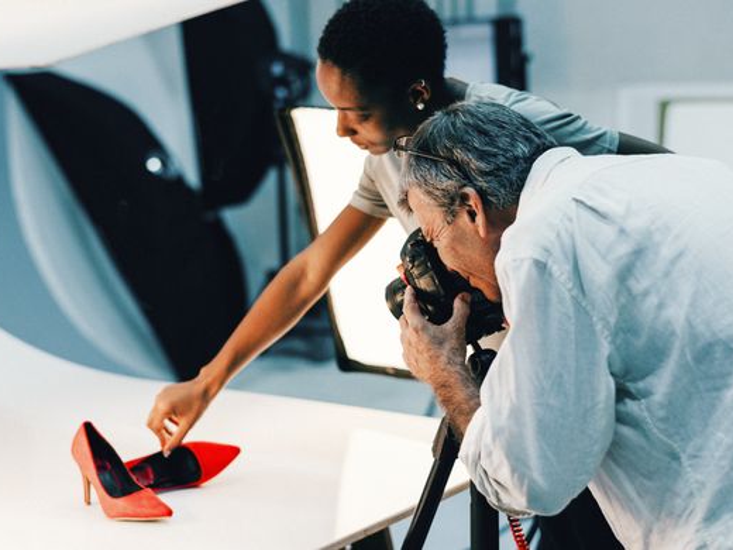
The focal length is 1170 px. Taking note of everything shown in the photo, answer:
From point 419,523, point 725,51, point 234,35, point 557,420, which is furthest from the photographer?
point 234,35

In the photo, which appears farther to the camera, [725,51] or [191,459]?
[725,51]

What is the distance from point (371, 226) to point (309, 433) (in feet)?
1.02

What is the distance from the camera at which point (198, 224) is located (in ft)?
11.3

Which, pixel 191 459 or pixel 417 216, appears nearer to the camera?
pixel 417 216

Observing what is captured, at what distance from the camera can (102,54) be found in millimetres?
3418

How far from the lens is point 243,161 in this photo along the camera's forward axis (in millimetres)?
3868

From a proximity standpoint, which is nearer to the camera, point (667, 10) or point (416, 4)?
point (416, 4)

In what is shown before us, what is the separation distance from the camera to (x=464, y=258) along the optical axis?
1102 millimetres

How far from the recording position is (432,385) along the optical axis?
1.17m

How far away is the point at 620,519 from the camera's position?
42.4 inches

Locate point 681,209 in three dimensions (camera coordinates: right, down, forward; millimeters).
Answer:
(267, -55, 990)

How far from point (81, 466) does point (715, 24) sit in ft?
7.37

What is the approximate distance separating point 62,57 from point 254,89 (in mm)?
1751

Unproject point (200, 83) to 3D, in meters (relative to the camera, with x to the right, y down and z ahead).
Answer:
(-0.53, -0.61, 3.72)

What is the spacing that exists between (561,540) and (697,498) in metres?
0.49

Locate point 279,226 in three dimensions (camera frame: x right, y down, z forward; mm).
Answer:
(-293, -164, 3950)

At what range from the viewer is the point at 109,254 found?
3237 mm

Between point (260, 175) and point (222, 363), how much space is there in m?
2.42

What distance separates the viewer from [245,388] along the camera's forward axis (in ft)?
11.8

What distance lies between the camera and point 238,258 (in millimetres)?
3704

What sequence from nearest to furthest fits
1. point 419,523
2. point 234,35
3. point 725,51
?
point 419,523 < point 725,51 < point 234,35

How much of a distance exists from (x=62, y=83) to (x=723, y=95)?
1.74 m
